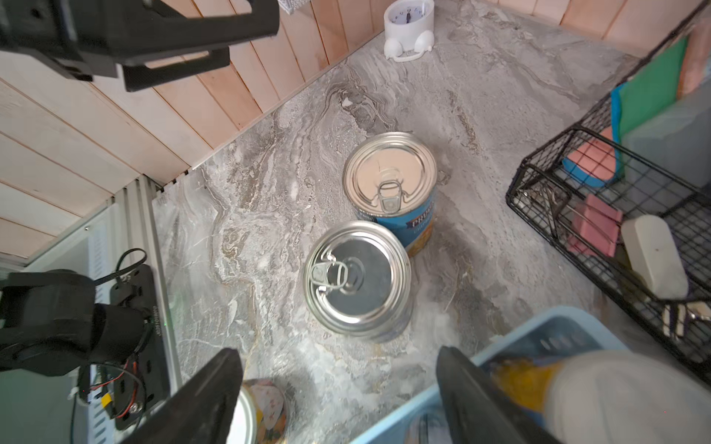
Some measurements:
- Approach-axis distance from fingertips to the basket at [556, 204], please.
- 19.2 cm.
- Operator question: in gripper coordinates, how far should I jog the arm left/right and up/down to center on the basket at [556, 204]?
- Right by 23.6 cm / down by 2.2 cm.
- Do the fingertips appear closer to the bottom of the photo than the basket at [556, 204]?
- Yes.
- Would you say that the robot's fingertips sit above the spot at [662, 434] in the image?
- Yes.
